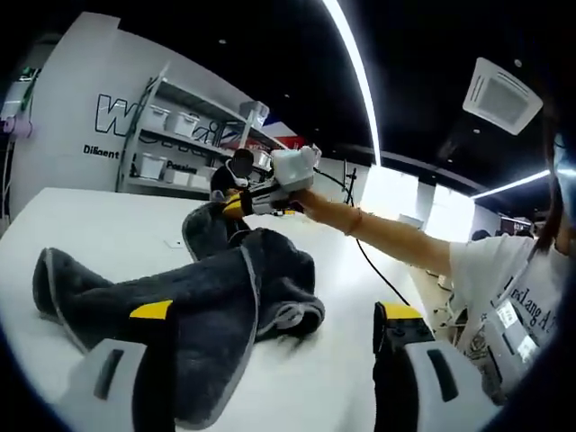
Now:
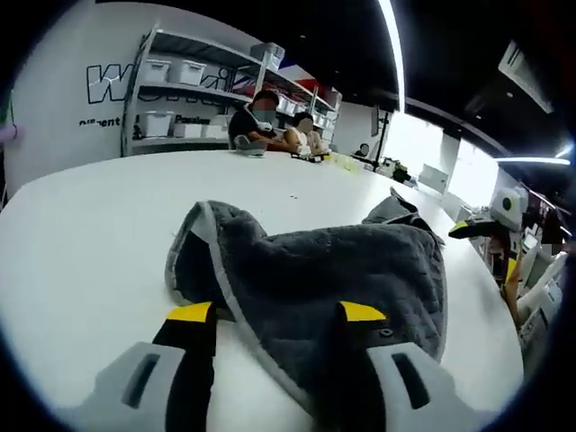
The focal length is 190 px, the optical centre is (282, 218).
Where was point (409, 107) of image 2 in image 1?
[385, 160]
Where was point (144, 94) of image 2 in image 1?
[144, 135]
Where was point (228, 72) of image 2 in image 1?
[217, 126]
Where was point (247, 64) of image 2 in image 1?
[235, 120]
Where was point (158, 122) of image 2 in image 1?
[152, 165]
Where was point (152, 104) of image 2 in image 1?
[149, 147]
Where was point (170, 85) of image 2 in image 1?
[166, 133]
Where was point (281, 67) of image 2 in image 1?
[265, 125]
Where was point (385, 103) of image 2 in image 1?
[362, 158]
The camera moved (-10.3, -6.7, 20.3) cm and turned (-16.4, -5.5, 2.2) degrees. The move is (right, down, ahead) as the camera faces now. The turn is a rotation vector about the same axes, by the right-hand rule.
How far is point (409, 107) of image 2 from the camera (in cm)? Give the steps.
In image 1: (385, 160)
Lens distortion: too large to triangulate
Depth by eye ≈ 400.1 cm
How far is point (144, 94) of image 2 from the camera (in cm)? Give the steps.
In image 1: (144, 135)
Lens distortion: too large to triangulate
Depth by eye ≈ 137.4 cm
